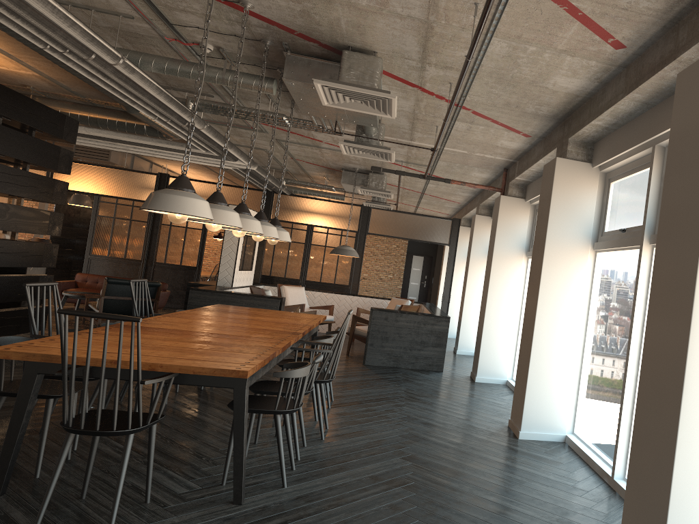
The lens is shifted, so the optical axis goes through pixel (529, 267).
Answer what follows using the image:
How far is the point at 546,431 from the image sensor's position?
5349 millimetres

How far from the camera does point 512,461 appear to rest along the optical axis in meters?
4.57

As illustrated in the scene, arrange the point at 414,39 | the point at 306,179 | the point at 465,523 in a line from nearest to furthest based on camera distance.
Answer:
the point at 465,523, the point at 414,39, the point at 306,179

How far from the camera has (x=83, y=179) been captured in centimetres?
1103

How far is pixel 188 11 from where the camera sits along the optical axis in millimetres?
4184

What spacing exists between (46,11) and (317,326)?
11.6 ft

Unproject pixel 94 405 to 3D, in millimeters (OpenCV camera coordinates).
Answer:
(-3544, 1125, 4630)

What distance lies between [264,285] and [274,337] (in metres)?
7.56

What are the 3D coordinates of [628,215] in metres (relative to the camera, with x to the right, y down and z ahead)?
(0.86, -0.46, 4.96)

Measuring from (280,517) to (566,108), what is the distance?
13.0 ft

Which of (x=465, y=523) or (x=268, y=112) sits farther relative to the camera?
(x=268, y=112)

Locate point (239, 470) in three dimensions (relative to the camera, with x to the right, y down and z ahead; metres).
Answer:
(-1.61, 1.13, 3.16)

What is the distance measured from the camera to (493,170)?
28.1ft

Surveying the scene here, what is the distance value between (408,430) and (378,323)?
11.3 ft

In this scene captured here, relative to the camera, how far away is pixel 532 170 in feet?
23.4

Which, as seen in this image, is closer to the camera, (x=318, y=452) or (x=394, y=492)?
(x=394, y=492)

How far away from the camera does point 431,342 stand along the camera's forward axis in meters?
8.45

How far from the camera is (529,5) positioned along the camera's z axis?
3437 mm

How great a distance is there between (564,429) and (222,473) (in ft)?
9.57

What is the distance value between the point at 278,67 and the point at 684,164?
4.03 meters

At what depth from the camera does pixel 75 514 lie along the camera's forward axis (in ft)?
9.24

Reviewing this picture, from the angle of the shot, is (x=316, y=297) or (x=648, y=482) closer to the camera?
(x=648, y=482)

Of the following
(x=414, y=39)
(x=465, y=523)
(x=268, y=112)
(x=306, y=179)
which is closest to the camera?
(x=465, y=523)
